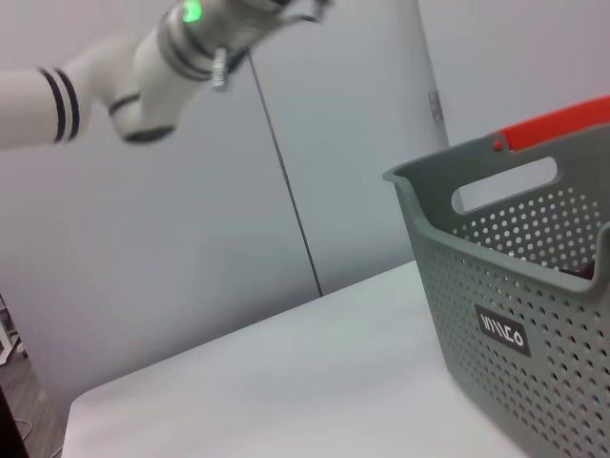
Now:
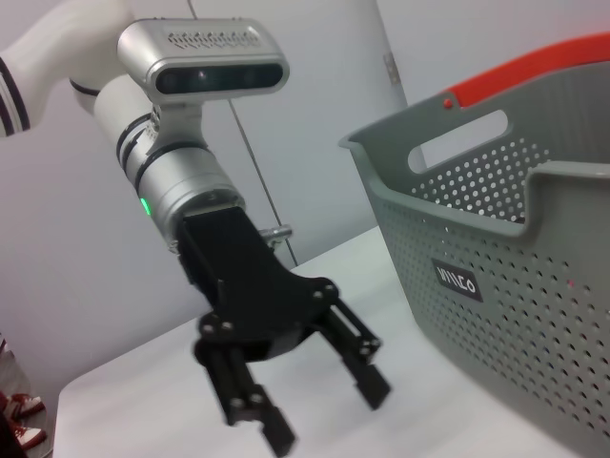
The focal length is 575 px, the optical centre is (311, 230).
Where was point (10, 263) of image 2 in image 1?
[37, 267]
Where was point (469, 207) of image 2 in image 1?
[511, 253]
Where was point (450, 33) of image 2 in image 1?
[500, 76]
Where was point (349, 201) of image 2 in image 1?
[380, 235]
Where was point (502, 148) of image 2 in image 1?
[550, 196]
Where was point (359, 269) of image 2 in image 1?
[387, 306]
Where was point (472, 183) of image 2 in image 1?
[516, 229]
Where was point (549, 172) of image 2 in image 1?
out of view
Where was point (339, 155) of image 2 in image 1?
[375, 187]
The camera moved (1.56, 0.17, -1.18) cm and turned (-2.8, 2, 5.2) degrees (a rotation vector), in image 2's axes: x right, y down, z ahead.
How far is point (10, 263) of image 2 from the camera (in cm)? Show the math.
Match in image 1: (37, 267)
Lens distortion: small
Without the rotation = (37, 267) rotated by (2.8, -2, -5.2) degrees = (16, 265)
Disparity in x = 16 − 10 = 6 px, too small to triangulate
Depth by eye ≈ 80.3 cm
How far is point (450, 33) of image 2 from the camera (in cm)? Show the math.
Match in image 1: (500, 76)
Lens distortion: small
Without the rotation = (500, 76) rotated by (2.8, -2, -5.2) degrees = (465, 31)
Disparity in x = 465 − 450 = 15 px
Pixels from centre = 465 − 311 = 154 px
Depth = (focal length × move right − pixels from centre × move ahead) / disparity = (575 × 1.56 − 154 × (-1.18)) / 15 = (897 − (-181.72)) / 15 = 1078.72 / 15 = 71.9 cm
